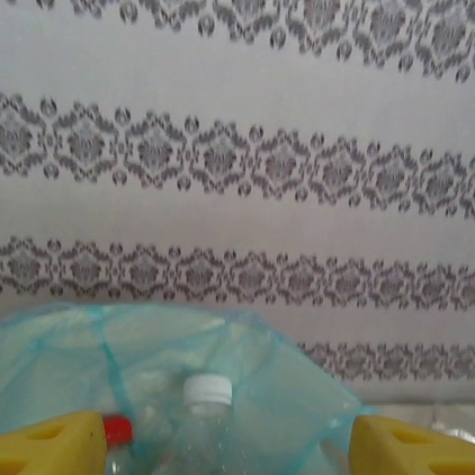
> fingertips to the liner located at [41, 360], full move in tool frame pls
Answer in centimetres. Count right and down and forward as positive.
-11.2, 9.1, 14.5
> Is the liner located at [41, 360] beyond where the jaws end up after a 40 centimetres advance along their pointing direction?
No
